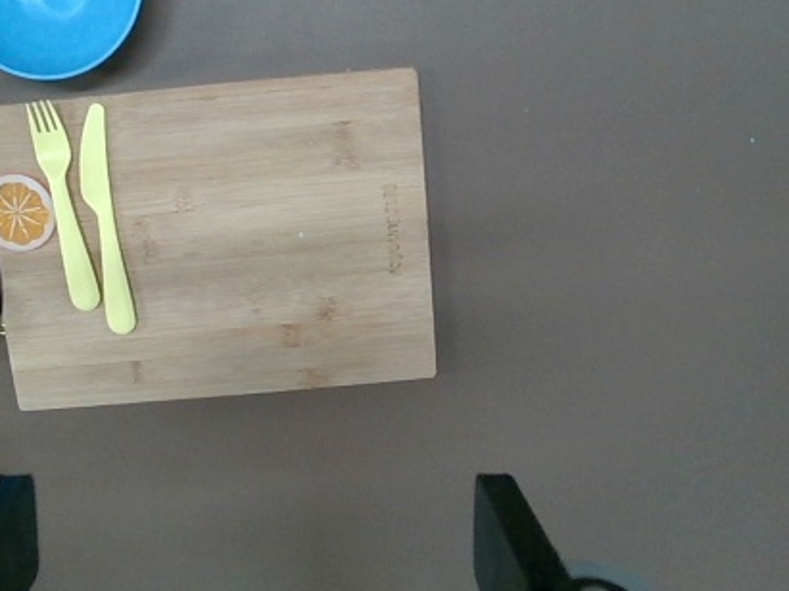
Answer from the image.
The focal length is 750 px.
gripper translation to the orange at (14, 210) ... Left 0.206 meters; up 0.028 meters; forward 0.394 meters
the yellow knife distance along gripper axis ... 0.391 meters
the yellow knife L-R distance from jaws ... Left 0.144 meters
up-down alignment to the cutting board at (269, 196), tool frame ... Up 0.037 meters
up/down move to align with the yellow knife (tool frame) ... Up 0.063 meters
